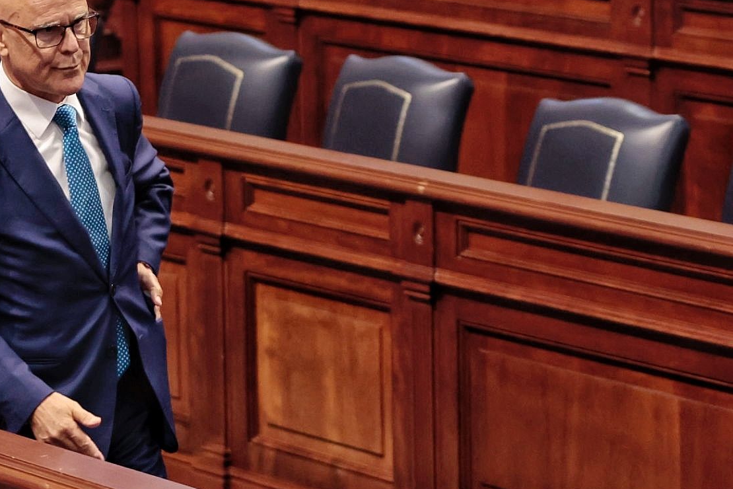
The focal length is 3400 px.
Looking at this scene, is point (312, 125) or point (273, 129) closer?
point (273, 129)

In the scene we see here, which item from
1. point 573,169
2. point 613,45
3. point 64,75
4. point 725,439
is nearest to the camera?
point 64,75

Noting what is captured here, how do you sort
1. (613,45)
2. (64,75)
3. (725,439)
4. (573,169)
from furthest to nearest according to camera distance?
(613,45) > (573,169) > (725,439) > (64,75)

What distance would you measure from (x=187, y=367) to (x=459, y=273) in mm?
992

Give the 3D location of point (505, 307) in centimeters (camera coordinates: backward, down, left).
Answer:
(-640, 12, -26)

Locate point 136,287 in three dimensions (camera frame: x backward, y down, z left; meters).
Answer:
(-5.21, 0.07, 0.35)

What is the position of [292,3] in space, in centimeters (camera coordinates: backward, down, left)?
(-991, -70, 22)

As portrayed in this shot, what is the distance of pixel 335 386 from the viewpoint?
6.89 metres

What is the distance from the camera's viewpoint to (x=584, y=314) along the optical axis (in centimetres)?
616

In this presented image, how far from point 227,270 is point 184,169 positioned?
258 mm

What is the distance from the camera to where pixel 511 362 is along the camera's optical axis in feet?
21.0

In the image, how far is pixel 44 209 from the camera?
4970mm

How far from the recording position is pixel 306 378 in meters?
6.98

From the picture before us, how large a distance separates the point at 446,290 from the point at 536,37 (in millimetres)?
2440

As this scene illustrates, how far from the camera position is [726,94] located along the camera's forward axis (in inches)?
327

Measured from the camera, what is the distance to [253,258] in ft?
23.4

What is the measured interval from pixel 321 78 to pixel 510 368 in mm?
3607

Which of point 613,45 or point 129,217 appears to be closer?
point 129,217

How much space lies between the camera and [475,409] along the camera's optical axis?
21.4 feet

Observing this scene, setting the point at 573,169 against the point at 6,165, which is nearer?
the point at 6,165

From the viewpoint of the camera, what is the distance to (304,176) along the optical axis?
6.96m

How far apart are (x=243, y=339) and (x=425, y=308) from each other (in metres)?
0.66

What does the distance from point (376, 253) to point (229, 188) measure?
555mm
